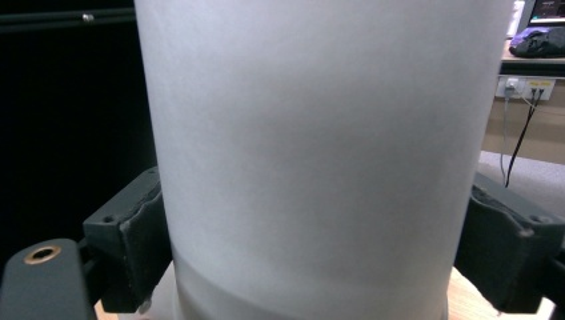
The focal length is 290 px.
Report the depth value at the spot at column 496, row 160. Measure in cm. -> 134.6 cm
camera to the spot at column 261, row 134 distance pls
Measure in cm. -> 4.5 cm
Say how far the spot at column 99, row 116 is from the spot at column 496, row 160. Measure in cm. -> 164.7 cm
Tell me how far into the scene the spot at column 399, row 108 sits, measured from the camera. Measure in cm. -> 4.3 cm
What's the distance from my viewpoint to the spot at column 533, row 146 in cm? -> 123.1 cm
